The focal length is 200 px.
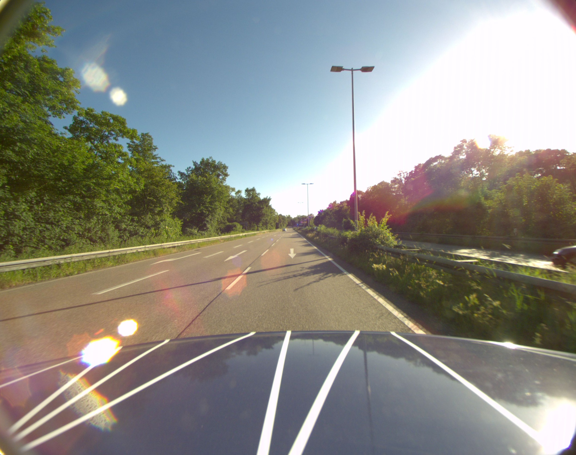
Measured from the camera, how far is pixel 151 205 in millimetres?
18014

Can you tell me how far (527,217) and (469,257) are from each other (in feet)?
37.7

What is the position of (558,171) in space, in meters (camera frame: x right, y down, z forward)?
(57.34, -12.36, 43.09)

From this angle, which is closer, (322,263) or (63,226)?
(322,263)

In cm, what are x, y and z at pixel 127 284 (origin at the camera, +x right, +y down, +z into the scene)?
(-531, 180, 663)

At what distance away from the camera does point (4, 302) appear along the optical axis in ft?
17.5

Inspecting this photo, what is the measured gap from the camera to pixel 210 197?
27.4 meters

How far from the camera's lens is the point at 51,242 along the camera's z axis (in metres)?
10.5

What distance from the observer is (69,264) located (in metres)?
8.03

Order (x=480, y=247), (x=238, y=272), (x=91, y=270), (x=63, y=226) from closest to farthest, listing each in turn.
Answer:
(x=238, y=272) → (x=91, y=270) → (x=63, y=226) → (x=480, y=247)

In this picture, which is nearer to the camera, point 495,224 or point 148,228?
point 495,224

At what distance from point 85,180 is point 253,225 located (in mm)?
53057

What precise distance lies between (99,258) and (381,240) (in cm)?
1272

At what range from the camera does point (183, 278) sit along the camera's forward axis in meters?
7.27

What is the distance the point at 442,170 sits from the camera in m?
40.7

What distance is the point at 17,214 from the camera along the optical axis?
922 centimetres

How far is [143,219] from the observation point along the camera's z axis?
59.2 feet

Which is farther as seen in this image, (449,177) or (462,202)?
(449,177)

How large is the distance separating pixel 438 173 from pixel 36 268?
2145 inches

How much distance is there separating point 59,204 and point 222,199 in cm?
1972

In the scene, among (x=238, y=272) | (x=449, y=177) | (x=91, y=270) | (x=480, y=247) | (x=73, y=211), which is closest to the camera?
(x=238, y=272)

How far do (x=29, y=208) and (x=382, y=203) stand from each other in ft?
162

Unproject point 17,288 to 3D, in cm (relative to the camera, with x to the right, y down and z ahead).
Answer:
(-853, 183, 636)
